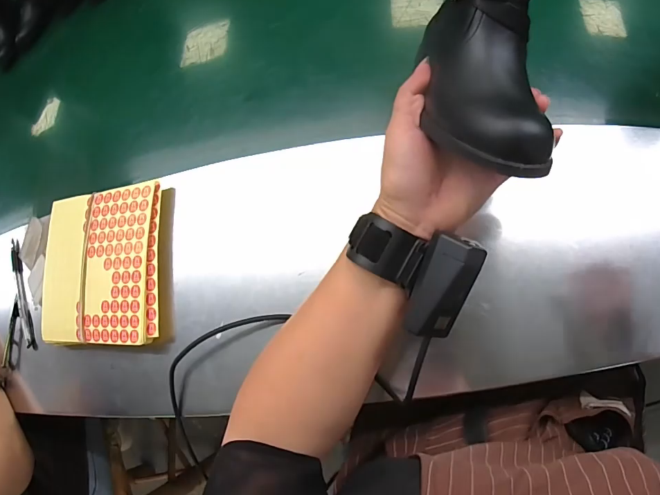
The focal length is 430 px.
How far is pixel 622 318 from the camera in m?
0.373

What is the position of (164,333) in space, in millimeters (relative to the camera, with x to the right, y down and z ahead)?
(-168, 77, 392)

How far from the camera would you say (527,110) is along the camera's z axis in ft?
0.744

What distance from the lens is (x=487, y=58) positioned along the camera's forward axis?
24.4cm

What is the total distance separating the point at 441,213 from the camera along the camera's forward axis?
278 millimetres

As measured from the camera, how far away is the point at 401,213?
279 millimetres

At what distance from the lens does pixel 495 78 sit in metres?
0.239

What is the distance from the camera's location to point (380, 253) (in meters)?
0.278

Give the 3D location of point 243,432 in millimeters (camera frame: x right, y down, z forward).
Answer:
(-74, 136, 301)

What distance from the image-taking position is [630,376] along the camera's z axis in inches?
17.03

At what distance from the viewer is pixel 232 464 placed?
0.275 metres

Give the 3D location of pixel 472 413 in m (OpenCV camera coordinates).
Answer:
(0.132, 0.160, 0.369)
